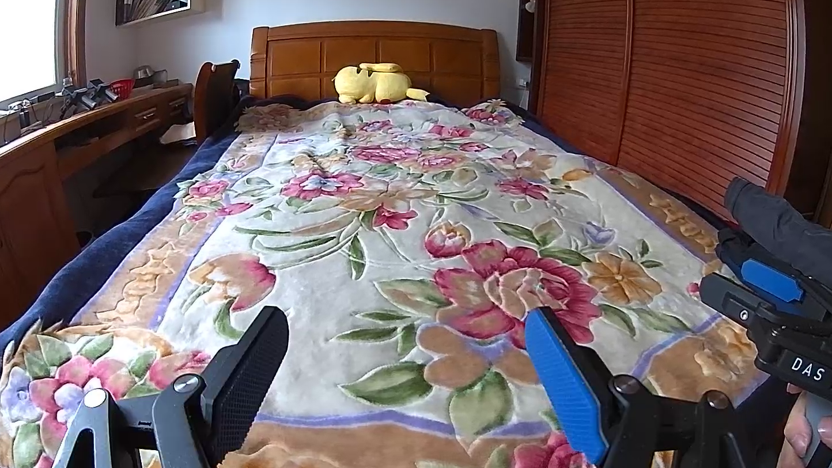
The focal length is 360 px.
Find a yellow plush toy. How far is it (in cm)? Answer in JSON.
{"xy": [365, 83], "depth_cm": 157.7}
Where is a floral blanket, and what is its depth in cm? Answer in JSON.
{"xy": [407, 234], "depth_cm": 64.1}
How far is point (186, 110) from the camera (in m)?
1.60
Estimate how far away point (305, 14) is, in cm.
164.1
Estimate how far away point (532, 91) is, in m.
1.58
